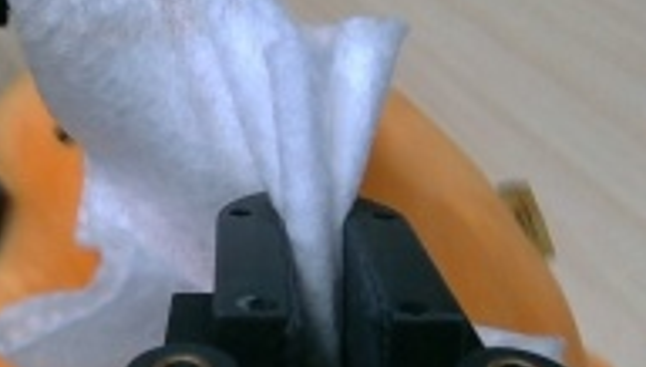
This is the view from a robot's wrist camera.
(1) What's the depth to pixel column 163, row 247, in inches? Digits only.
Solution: 4.2
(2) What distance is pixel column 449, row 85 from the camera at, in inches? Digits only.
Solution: 11.5
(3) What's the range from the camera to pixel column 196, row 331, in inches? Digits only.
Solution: 3.2
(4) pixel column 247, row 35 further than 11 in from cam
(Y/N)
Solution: N
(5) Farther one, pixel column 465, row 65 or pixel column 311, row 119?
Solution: pixel column 465, row 65
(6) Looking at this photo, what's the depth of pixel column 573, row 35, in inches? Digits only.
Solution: 12.3
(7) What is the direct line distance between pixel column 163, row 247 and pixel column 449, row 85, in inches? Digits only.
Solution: 8.0
